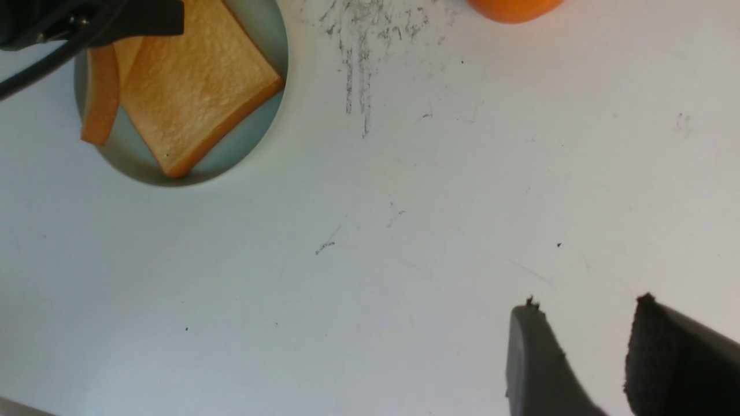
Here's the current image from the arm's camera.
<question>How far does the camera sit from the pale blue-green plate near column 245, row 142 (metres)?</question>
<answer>Approx. 0.404 metres.</answer>
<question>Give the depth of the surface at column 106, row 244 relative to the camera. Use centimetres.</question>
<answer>Approx. 43.5 centimetres.</answer>
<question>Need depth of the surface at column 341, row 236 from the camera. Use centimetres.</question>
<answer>Approx. 38.7 centimetres.</answer>
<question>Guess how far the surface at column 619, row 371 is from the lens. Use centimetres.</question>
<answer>Approx. 33.8 centimetres.</answer>
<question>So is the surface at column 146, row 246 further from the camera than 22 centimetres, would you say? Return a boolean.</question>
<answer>True</answer>
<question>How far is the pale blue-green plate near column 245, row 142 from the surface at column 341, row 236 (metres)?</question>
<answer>Approx. 0.105 metres.</answer>
